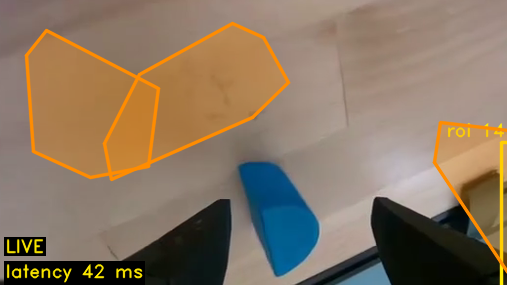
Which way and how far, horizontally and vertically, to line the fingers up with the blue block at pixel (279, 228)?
left 0.2 in; down 0.4 in
